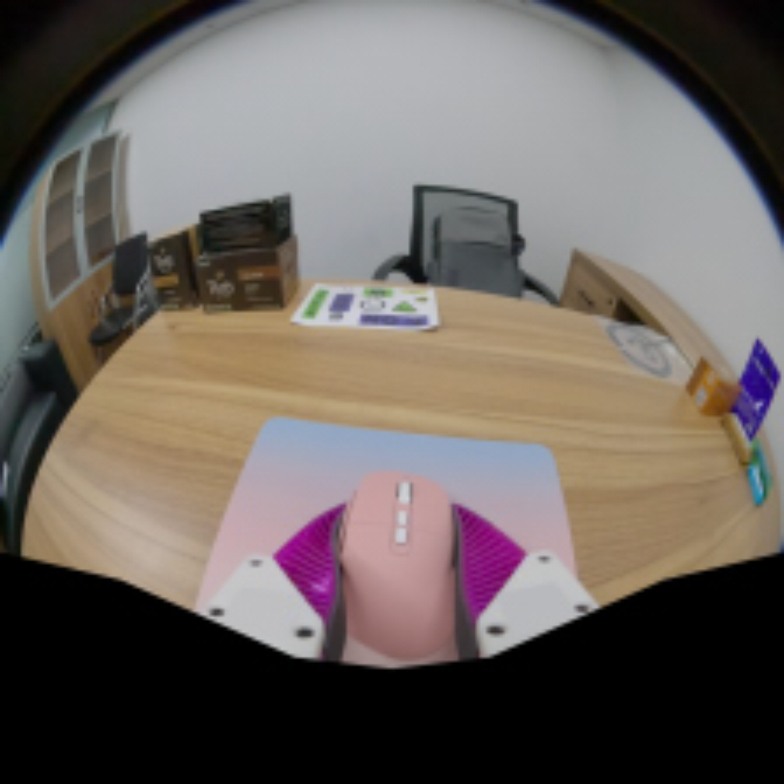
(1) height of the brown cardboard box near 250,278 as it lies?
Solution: 93 mm
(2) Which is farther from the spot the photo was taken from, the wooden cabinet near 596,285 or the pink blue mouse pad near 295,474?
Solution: the wooden cabinet
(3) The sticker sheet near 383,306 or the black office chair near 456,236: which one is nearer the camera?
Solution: the sticker sheet
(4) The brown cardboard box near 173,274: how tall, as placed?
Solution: 140 mm
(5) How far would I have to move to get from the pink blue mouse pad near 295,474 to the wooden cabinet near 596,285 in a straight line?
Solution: 1162 mm
